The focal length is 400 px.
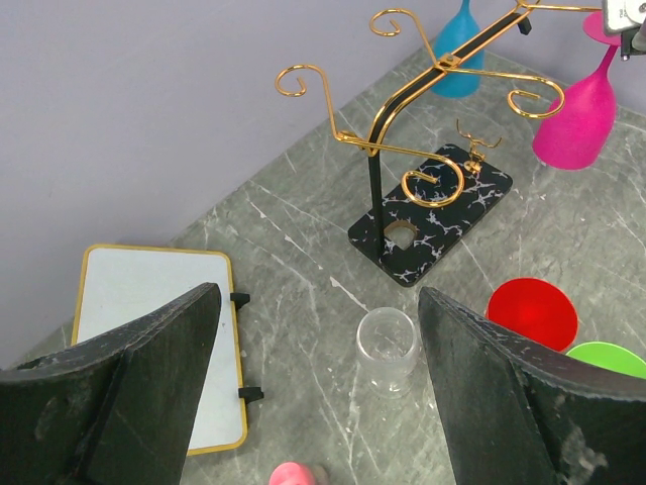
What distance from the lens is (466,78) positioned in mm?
595

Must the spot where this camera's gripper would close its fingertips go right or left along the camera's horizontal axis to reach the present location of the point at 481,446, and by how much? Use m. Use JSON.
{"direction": "right", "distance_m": 0.036}

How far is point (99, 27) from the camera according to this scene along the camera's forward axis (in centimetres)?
46.2

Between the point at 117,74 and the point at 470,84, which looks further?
the point at 470,84

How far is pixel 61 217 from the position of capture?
56.6cm

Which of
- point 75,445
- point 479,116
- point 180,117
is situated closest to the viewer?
point 75,445

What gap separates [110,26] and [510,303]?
1.871 feet

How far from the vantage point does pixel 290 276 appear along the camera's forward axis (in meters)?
0.649

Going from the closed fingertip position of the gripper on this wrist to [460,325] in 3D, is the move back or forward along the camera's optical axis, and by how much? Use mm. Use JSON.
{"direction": "back", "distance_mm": 45}

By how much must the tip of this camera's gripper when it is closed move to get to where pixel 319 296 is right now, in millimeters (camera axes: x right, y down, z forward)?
(-5, 62, 472)

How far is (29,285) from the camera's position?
59.5cm

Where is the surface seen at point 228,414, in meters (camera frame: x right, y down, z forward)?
(-0.122, 0.222, 0.515)

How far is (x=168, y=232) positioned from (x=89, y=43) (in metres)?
0.333

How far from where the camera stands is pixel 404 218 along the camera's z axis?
644 millimetres

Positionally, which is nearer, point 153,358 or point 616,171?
point 153,358

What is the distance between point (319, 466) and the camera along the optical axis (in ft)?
1.602

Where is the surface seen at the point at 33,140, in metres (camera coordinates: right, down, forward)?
(-0.358, -0.129, 0.485)

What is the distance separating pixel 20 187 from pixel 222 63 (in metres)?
0.325

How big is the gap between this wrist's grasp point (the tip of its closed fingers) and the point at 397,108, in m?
0.314

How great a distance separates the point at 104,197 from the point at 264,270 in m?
0.269

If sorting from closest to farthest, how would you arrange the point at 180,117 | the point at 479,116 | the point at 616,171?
the point at 180,117
the point at 616,171
the point at 479,116

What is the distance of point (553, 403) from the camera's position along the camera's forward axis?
0.208 feet

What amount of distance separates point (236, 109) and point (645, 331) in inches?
26.74

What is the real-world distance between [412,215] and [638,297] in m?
0.330

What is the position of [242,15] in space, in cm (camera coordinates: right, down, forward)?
(-11.5, -33.4, 57.0)

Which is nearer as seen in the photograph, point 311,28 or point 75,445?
point 75,445

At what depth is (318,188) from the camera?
2.403 feet
